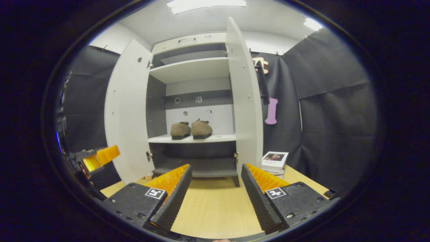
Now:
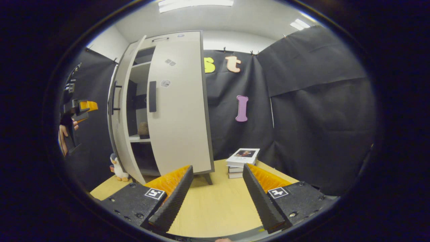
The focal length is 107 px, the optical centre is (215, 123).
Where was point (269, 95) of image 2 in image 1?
[298, 98]
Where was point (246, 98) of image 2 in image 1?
[275, 101]
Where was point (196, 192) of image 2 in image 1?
[222, 193]
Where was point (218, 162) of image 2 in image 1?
hidden
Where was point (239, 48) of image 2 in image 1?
[265, 49]
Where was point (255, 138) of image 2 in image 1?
[284, 142]
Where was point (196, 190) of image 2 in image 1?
[222, 191]
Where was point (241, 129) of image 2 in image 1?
[271, 132]
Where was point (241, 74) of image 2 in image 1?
[270, 76]
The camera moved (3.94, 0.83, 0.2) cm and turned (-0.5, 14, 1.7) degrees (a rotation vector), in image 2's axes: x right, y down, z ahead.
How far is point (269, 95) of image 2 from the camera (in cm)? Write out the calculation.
Same point in image 1: (298, 98)
Lens distortion: too large to triangulate
Estimated depth ≈ 102.9 cm
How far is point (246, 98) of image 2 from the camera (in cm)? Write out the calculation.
Same point in image 1: (275, 101)
Lens distortion: too large to triangulate
Estimated depth ≈ 102.9 cm
